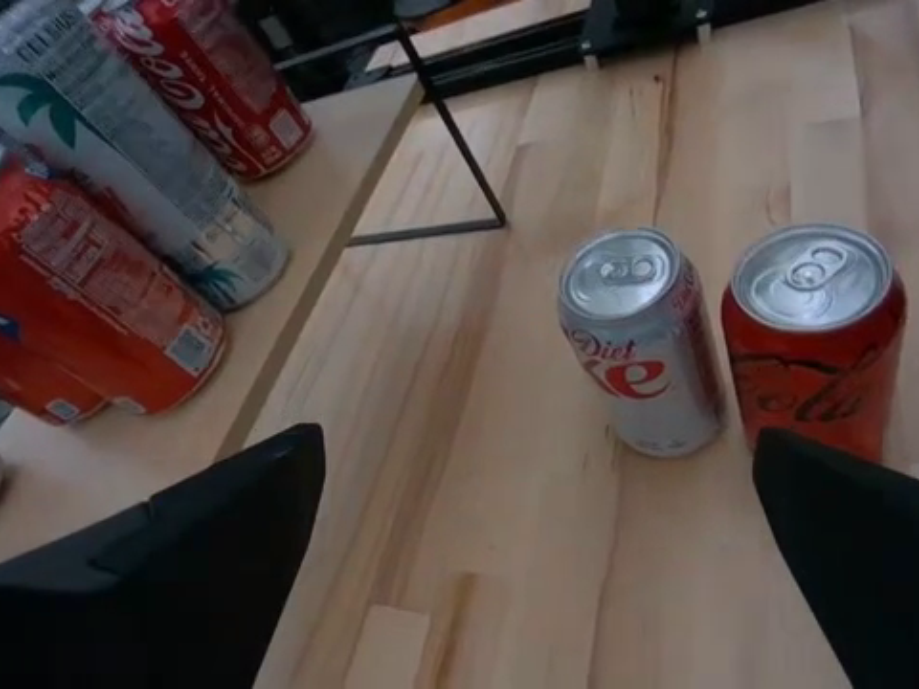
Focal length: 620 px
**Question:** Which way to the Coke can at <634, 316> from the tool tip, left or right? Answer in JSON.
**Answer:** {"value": "right"}

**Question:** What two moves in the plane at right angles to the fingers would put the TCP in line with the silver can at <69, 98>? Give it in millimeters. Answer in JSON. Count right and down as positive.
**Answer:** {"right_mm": -176, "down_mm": -66}

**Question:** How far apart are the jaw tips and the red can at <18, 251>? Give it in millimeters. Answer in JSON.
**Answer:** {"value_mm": 229}

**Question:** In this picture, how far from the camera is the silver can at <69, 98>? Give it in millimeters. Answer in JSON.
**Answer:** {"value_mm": 241}

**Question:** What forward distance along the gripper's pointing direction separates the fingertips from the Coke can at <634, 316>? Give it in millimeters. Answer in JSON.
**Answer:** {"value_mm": 153}

